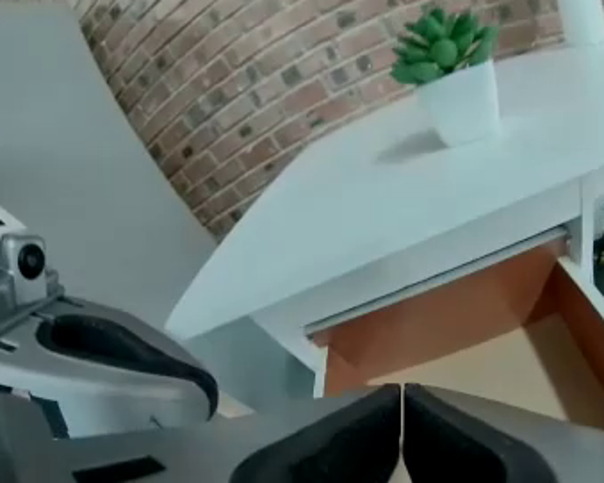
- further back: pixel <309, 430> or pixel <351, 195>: pixel <351, 195>
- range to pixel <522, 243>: 192 mm
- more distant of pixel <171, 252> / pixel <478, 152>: pixel <171, 252>
